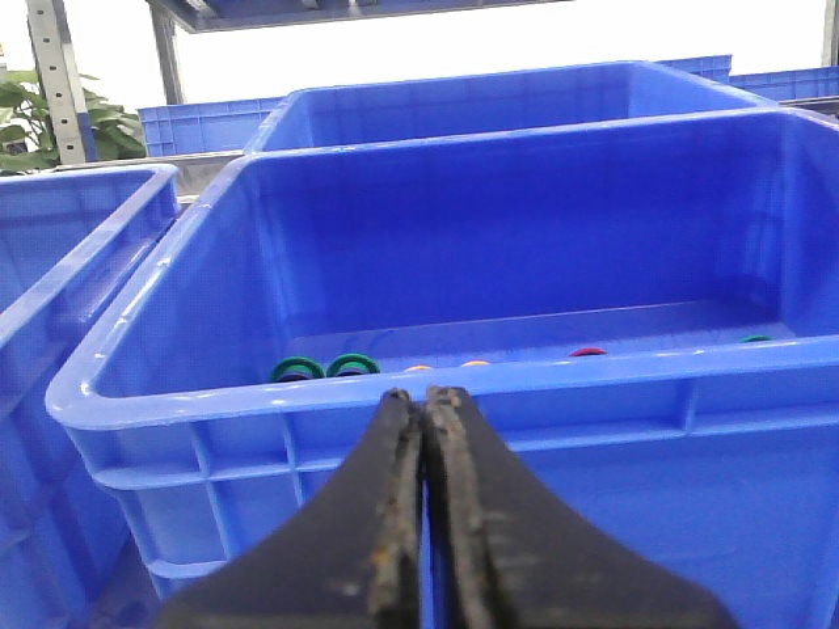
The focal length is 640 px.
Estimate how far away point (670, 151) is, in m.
0.491
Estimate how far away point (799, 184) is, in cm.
47.2
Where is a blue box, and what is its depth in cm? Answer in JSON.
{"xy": [657, 241], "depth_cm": 52.3}
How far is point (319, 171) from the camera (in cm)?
48.6
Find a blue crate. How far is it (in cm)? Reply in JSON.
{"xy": [386, 112], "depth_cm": 79.2}
